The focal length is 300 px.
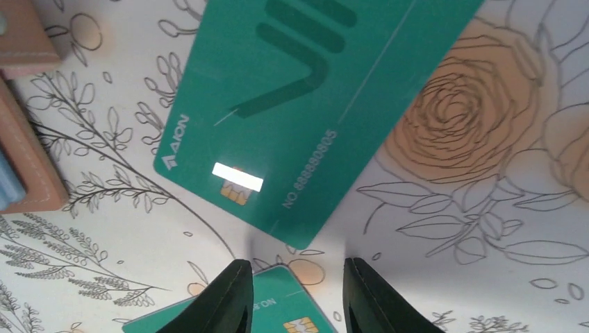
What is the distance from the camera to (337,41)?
6.9 cm

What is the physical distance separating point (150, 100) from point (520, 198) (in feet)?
0.336

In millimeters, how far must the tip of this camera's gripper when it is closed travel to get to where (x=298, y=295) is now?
12

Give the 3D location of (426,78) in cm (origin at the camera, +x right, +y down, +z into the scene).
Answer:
(3.0, -2.1, 6.9)

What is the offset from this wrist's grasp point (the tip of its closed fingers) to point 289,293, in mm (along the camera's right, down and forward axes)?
(-4, 9, 7)

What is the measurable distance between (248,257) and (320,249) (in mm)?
25

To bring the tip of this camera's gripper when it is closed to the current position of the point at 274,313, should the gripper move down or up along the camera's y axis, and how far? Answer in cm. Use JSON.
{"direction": "down", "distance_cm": 1.9}

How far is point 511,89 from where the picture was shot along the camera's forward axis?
6.7cm

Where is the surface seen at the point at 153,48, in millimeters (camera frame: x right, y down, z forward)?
(-37, -31, 77)

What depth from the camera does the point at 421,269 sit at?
90 millimetres

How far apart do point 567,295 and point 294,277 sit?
80 mm

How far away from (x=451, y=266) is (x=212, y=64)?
8.8 centimetres

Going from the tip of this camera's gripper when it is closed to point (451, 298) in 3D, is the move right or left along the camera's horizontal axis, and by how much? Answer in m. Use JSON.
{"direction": "right", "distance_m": 0.047}

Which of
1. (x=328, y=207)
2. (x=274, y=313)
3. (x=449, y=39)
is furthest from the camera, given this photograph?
(x=274, y=313)

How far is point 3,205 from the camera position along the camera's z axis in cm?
9.6

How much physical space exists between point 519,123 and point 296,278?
0.077 meters

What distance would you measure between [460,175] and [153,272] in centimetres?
10.8

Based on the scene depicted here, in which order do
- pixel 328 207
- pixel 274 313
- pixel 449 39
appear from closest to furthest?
pixel 449 39
pixel 328 207
pixel 274 313

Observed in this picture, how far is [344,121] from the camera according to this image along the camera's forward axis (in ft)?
0.248

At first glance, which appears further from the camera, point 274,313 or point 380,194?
point 274,313

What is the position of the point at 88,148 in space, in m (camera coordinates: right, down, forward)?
(-0.065, -0.007, 0.093)

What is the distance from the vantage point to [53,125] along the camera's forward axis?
0.091 m

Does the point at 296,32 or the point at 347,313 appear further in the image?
the point at 347,313

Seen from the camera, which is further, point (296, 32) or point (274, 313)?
point (274, 313)

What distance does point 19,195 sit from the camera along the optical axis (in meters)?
0.096

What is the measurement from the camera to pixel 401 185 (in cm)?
8.0

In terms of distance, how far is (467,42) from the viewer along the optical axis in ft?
0.212
